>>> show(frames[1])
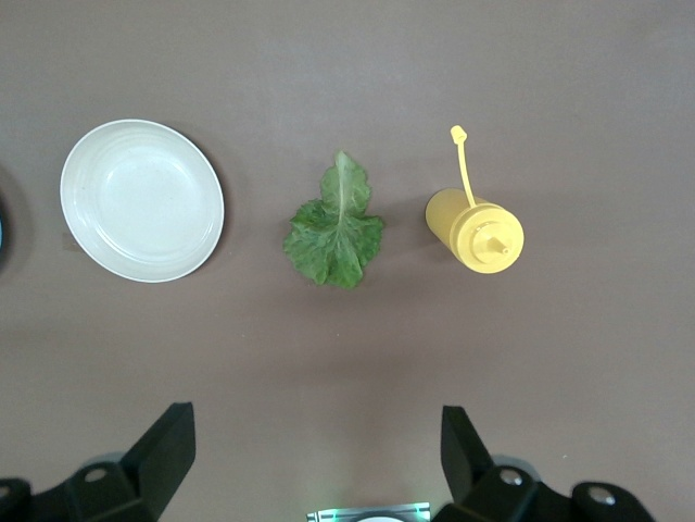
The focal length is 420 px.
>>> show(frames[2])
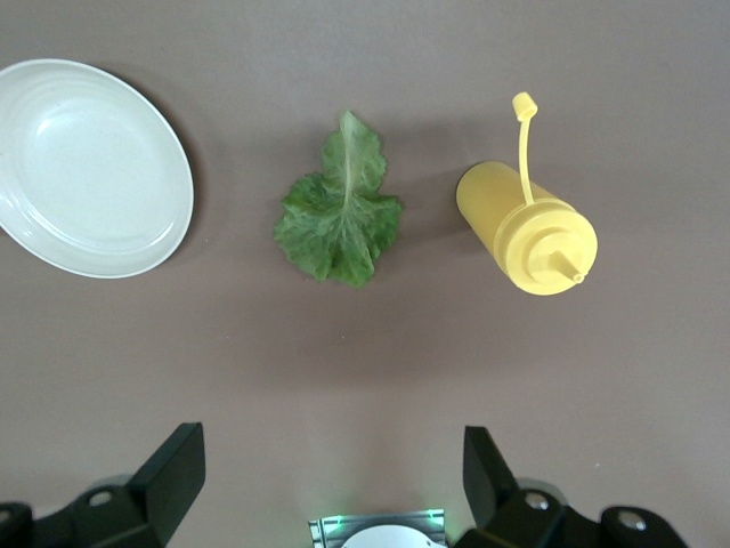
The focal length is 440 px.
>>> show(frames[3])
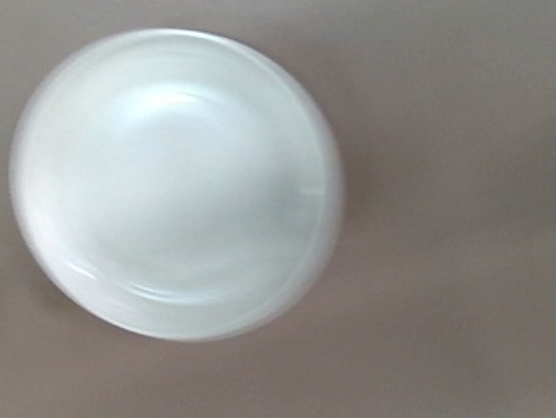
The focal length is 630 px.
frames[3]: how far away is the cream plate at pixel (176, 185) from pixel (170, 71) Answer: A straight line from pixel (170, 71) to the cream plate at pixel (176, 185) would be 7.2 cm long.
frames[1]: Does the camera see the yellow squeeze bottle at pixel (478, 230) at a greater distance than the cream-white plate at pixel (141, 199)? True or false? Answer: false
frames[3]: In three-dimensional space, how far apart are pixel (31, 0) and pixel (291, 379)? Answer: The 3D distance between pixel (31, 0) and pixel (291, 379) comes to 31.0 cm.
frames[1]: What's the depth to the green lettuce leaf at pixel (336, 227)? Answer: The estimated depth of the green lettuce leaf at pixel (336, 227) from the camera is 52.4 cm.
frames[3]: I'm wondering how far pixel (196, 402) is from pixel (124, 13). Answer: The Euclidean distance from pixel (124, 13) to pixel (196, 402) measures 28.0 cm.
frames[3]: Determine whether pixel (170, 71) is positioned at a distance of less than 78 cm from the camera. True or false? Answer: true
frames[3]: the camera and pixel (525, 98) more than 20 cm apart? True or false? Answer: true
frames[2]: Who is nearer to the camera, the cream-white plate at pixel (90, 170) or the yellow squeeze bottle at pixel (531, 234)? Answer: Checking the cream-white plate at pixel (90, 170) against the yellow squeeze bottle at pixel (531, 234), the one with less depth is the yellow squeeze bottle.
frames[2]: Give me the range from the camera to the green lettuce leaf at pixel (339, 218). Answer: Relative to the camera, the green lettuce leaf at pixel (339, 218) sits at a depth of 42.8 cm.
